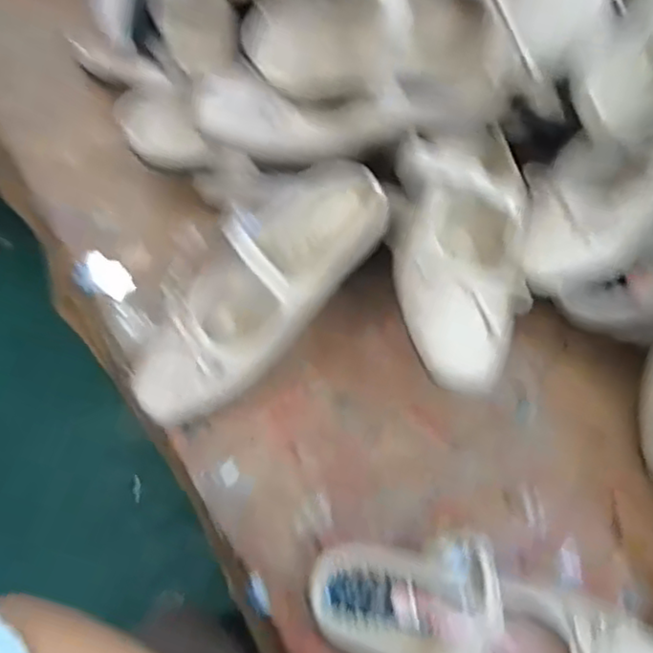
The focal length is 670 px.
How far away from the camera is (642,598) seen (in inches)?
18.26

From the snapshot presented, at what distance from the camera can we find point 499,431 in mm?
512

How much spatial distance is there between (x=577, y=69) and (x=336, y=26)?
0.17 m

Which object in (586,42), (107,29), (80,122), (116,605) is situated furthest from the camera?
(116,605)

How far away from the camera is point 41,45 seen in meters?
0.65

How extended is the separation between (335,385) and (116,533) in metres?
0.80

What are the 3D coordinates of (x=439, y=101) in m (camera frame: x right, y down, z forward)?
(0.085, -0.170, 0.515)

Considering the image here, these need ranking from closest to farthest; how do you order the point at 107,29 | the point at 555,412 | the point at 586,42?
the point at 586,42 → the point at 555,412 → the point at 107,29

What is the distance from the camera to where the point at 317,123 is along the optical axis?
0.51 metres

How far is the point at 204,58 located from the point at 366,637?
1.572ft

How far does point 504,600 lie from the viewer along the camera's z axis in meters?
0.43

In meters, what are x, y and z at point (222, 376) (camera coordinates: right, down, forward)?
(-0.078, 0.037, 0.494)

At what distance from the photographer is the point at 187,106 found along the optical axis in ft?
1.78

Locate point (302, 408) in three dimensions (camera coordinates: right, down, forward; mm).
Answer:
(-19, 64, 517)

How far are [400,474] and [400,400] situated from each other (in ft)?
0.19

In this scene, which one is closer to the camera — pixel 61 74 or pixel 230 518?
pixel 230 518

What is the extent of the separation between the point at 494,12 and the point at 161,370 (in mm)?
337

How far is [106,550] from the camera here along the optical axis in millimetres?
1148

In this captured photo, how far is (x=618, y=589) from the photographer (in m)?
0.47

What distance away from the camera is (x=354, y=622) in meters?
0.45

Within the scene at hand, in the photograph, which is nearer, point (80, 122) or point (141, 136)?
point (141, 136)

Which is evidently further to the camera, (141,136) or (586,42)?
(141,136)

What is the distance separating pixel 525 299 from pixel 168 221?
31.5 cm
